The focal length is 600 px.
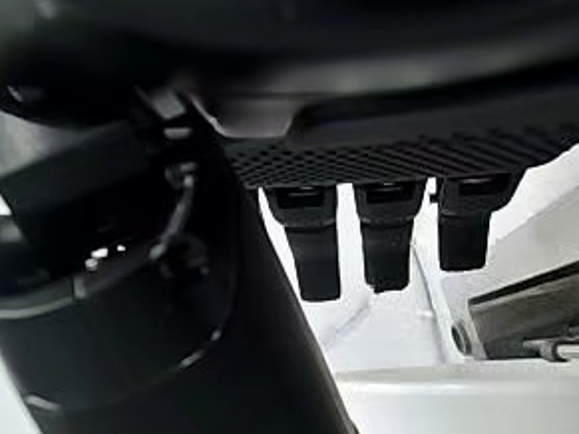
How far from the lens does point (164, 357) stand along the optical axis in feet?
0.198

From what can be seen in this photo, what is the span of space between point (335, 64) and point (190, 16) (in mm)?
13

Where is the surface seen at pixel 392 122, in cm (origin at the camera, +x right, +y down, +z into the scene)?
(1.1, -0.9, 6.4)

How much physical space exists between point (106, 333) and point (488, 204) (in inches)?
4.24

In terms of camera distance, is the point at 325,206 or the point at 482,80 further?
the point at 325,206

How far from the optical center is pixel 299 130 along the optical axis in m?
0.065

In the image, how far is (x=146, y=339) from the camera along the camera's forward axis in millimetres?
60

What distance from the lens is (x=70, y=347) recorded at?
0.058 metres

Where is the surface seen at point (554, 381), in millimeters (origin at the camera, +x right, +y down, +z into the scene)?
(69, 42, 150)

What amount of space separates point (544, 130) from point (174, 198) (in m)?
0.041

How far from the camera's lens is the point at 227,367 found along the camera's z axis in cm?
6.4

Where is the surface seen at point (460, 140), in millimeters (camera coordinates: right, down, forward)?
(21, -9, 75)

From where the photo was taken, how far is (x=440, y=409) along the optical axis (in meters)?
0.161

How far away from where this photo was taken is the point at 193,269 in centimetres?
6.1

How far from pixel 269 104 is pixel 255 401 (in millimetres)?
31

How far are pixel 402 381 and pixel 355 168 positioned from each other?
0.100 metres

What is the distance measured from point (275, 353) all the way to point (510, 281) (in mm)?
246

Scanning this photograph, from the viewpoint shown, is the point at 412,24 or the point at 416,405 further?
the point at 416,405

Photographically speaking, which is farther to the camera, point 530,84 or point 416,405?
point 416,405

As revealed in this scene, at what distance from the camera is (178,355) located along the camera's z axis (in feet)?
0.200

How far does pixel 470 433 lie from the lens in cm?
15.8
